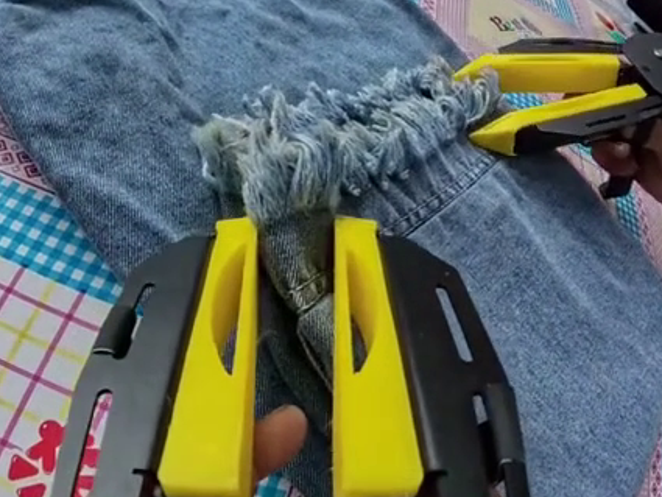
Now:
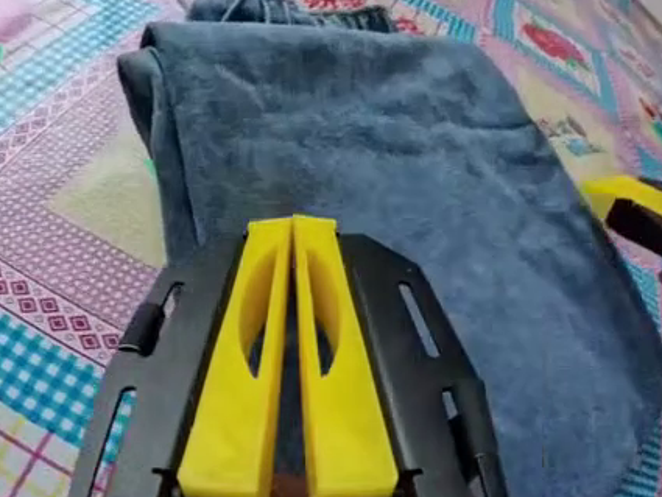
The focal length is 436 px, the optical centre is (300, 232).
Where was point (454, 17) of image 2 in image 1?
out of view
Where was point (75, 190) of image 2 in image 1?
hidden
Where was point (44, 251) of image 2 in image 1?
hidden
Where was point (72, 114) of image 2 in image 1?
hidden
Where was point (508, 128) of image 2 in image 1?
moved
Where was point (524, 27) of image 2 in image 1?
out of view
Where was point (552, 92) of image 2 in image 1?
out of view
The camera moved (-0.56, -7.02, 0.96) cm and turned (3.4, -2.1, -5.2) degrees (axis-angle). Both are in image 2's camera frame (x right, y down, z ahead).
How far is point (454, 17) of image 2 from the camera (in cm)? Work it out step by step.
Same point in image 1: out of view, so can't triangulate
Depth ≈ 47.7 cm
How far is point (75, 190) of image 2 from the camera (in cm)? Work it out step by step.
Same point in image 1: hidden, so can't triangulate
Depth ≈ 21.3 cm
